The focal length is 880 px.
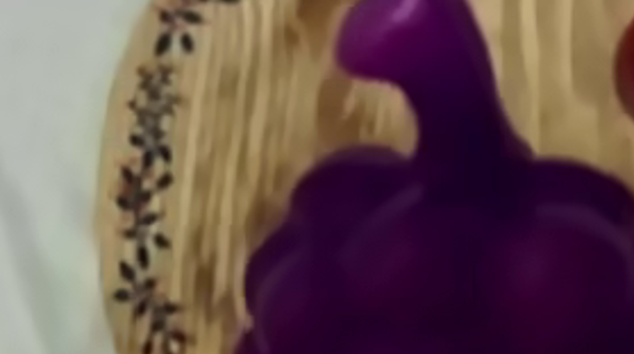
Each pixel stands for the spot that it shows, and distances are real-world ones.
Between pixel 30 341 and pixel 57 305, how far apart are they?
0.089 feet

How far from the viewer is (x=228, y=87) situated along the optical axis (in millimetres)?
337

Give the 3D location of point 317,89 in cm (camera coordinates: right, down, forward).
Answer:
(0.0, -3.2, 32.6)

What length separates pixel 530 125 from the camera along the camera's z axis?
298mm

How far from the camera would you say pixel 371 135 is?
1.046ft

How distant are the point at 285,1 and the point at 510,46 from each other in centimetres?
8.6

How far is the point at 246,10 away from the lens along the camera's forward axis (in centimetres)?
33.2

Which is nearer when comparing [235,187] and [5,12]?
[235,187]

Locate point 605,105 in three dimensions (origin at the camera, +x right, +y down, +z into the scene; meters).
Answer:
(0.098, -0.025, 0.288)

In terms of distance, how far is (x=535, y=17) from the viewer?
29.4cm

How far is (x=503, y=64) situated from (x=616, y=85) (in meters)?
0.040

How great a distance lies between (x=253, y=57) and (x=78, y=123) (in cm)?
9.4

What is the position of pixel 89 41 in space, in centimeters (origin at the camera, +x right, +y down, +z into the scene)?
(-9.9, -5.9, 37.1)

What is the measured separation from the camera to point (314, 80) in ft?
1.070

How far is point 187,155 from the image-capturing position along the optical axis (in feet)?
1.130

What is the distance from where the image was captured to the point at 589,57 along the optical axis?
0.288 meters

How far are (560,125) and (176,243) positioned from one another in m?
0.156

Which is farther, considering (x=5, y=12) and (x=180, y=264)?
(x=5, y=12)

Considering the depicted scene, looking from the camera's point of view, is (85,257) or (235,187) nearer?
(235,187)

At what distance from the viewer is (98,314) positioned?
0.380 m

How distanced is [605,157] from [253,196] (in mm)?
132
